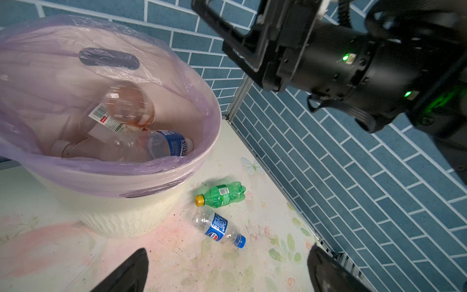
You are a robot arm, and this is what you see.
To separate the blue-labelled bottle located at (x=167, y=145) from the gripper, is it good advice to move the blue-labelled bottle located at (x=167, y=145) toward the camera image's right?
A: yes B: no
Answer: B
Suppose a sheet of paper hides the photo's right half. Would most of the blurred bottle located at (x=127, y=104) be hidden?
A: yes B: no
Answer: B
